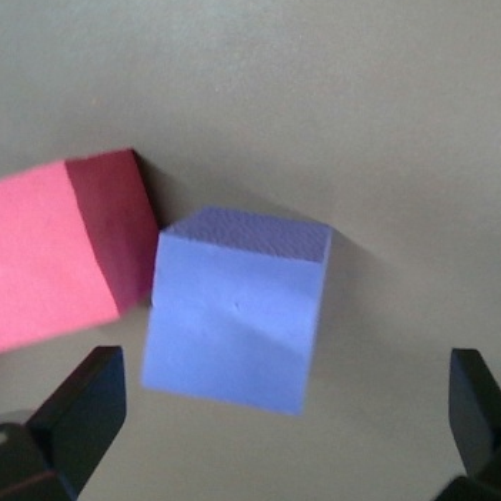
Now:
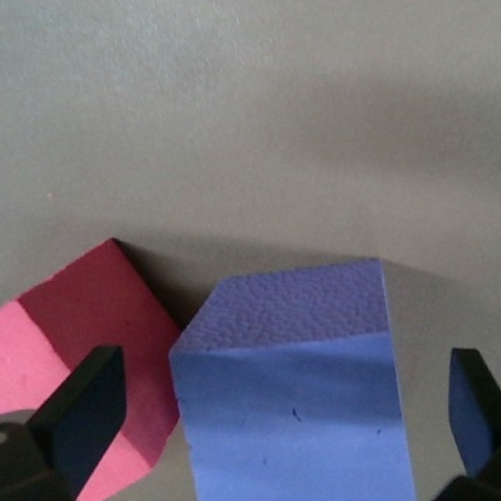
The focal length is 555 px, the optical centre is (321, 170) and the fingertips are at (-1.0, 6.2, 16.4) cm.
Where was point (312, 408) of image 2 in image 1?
[249, 305]
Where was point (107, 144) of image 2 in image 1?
[152, 76]
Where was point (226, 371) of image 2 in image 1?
[197, 260]
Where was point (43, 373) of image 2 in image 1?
[65, 220]
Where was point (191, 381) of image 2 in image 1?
[170, 259]
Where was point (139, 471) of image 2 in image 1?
[110, 315]
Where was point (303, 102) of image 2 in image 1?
[310, 89]
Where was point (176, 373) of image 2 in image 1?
[160, 250]
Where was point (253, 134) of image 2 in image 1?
[265, 103]
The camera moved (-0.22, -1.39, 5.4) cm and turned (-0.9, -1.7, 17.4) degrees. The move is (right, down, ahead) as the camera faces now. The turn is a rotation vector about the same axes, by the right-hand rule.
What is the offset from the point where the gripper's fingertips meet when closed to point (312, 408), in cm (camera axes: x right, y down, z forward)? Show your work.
Same point in image 1: (249, 305)
Lens distortion: small
Corrected for the turn = (249, 305) rotated by (0.9, 1.7, -17.4) degrees = (308, 308)
Disparity in y = 308 − 408 = -100 px
Pixels from centre = 308 − 170 = 138 px
Depth = (focal length × move down − pixels from centre × move ahead) ÷ disparity = (555 × (-1.39) − 138 × 5.4) ÷ (-100) = (-771.45 − 745.2) ÷ (-100) = -1516.65 ÷ (-100) = 15.2 cm
Right of the camera = (x − centre x) × depth ÷ focal length = (312 − 321) × 15.2 ÷ 555 = -0.2 cm
Down from the camera = (y − centre y) × depth ÷ focal length = (408 − 170) × 15.2 ÷ 555 = 6.5 cm
Offset = (right, down, depth) − fingertips = (-0.2, 6.5, 15.2) − (-1.0, 6.2, 16.4) = (0.8, 0.3, -1.2) cm
Is that point where the fingertips would close? yes
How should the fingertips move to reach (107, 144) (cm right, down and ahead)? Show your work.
Same point in image 1: (152, 76)
Lens distortion: small
Corrected for the turn = (152, 76) rotated by (0.9, 1.7, -17.4) degrees = (148, 120)
Disparity in x = 148 − 107 = 41 px
Pixels from centre = 148 − 321 = -173 px
Depth = (focal length × move right − pixels from centre × move ahead) ÷ disparity = (555 × (-0.22) − (-173) × 5.4) ÷ 41 = (-122.1 − (-934.2)) ÷ 41 = 812.1 ÷ 41 = 19.8 cm
Right of the camera = (x − centre x) × depth ÷ focal length = (107 − 321) × 19.8 ÷ 555 = -7.6 cm
Down from the camera = (y − centre y) × depth ÷ focal length = (144 − 170) × 19.8 ÷ 555 = -0.9 cm
Offset = (right, down, depth) − fingertips = (-7.6, -0.9, 19.8) − (-1.0, 6.2, 16.4) = (-6.6, -7.1, 3.4) cm
Is that point where the fingertips would close? no
